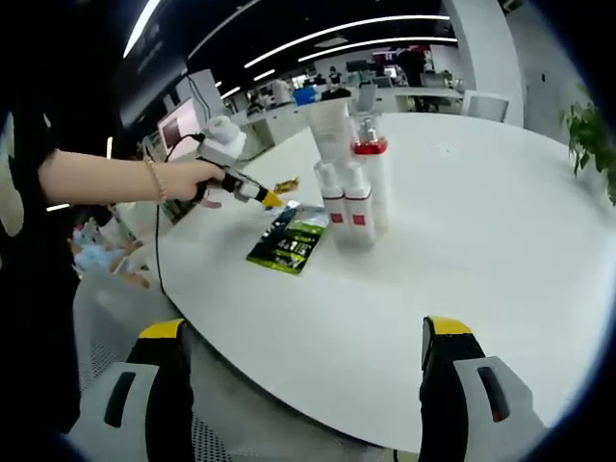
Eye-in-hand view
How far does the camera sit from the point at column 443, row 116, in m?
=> 0.674
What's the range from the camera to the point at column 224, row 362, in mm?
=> 208
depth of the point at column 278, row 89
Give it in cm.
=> 399.1
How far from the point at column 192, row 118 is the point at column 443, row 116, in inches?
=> 42.5
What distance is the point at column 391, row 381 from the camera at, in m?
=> 0.136
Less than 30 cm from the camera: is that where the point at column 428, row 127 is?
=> Nope.
